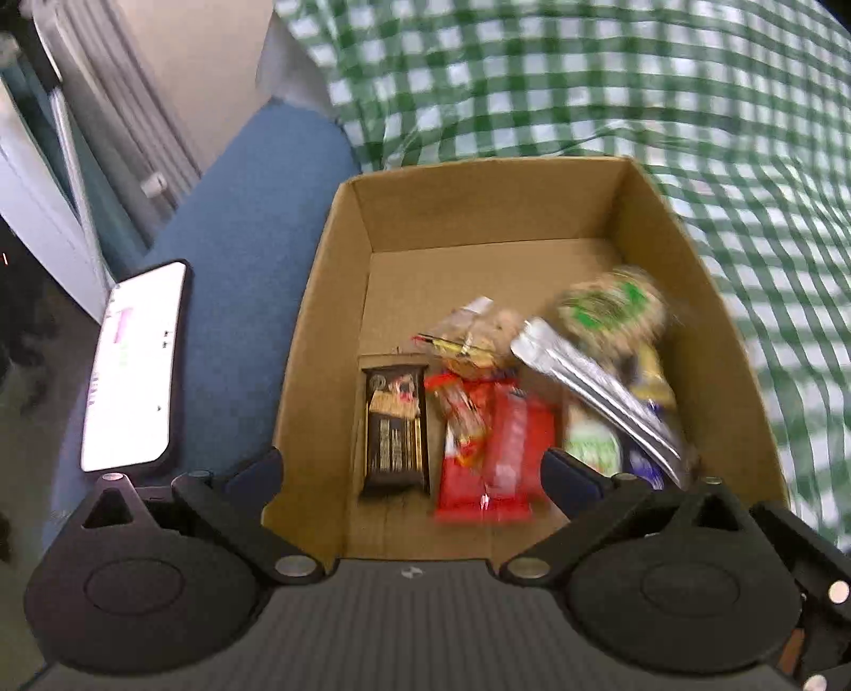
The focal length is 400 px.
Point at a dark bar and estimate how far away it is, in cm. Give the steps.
Location: (396, 426)
Opposite edges: (365, 430), (426, 428)
Apparent size = sqrt((426 - 365)^2 + (430 - 428)^2) = 61 px
True size ≈ 4.5 cm
Distance = focal length * true size / apparent size = 400 * 4.5 / 61 = 29.5 cm
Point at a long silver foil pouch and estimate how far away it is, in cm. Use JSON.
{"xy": [590, 388], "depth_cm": 25.2}
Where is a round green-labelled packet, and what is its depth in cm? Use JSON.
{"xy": [611, 313], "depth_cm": 26.8}
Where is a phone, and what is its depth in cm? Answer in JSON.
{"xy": [133, 367], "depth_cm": 20.2}
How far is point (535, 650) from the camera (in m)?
0.04
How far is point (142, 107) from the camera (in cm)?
55.5
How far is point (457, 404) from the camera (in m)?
0.28
